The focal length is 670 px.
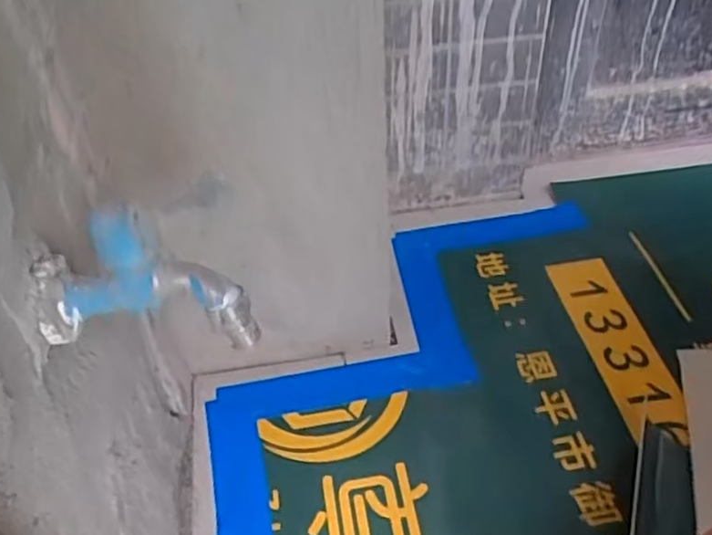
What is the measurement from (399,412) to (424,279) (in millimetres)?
174

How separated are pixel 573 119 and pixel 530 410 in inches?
16.47

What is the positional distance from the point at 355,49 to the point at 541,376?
0.359 m

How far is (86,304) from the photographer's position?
32.5 cm

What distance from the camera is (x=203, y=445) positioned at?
0.596 meters

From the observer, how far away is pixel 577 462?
0.566 m

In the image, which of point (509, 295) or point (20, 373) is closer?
point (20, 373)

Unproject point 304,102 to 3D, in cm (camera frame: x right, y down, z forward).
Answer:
(-3.6, -11.4, 46.7)

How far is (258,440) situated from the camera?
1.954 ft

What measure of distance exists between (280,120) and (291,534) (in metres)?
0.321

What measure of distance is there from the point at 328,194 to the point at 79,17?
0.206m

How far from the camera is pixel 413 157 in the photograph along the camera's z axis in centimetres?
75.3

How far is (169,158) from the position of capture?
0.473 m

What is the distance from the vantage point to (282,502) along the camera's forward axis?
553 mm

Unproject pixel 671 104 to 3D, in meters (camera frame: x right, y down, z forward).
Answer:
(0.405, -0.209, 0.851)

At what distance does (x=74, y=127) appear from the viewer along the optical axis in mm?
412

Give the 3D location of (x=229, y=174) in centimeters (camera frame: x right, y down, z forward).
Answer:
(-9.2, -6.7, 49.3)

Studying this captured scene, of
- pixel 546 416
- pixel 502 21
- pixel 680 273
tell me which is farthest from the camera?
pixel 680 273

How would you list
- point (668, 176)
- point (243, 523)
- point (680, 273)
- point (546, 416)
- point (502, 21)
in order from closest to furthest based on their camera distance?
point (243, 523)
point (546, 416)
point (502, 21)
point (680, 273)
point (668, 176)

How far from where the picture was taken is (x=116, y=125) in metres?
0.441

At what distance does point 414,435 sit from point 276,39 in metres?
0.346

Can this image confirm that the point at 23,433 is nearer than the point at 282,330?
Yes

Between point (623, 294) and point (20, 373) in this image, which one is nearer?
point (20, 373)
